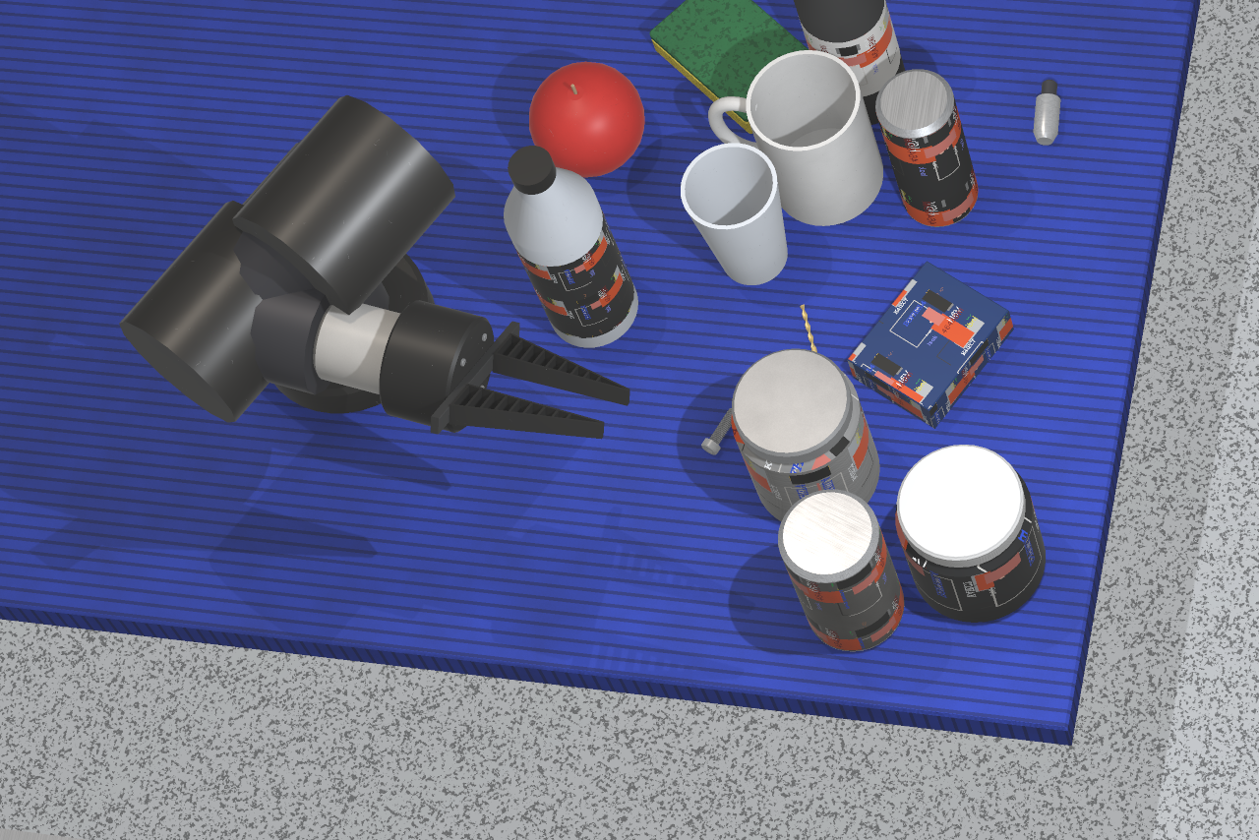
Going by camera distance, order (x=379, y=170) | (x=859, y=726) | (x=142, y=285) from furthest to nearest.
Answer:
1. (x=859, y=726)
2. (x=142, y=285)
3. (x=379, y=170)

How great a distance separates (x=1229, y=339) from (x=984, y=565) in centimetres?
100.6

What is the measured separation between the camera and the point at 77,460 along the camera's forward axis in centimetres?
312.4

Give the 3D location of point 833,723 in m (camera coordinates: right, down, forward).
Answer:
(0.172, 0.255, 3.724)

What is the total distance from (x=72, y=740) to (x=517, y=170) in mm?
1123

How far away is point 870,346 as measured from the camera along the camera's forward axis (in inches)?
118.28

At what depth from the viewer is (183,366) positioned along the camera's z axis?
2.819 m

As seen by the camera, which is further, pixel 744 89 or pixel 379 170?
pixel 744 89

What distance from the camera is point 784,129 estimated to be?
10.154ft

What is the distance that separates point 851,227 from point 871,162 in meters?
0.052

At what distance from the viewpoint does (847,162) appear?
3.023 metres

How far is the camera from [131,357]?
3152mm

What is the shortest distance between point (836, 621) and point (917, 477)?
0.109 m

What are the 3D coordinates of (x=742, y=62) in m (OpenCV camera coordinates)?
(0.080, -0.253, 3.129)

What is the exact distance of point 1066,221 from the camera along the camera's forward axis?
10.006 feet

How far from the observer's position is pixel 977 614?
2914 mm

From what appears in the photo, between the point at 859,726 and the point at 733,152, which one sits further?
the point at 859,726
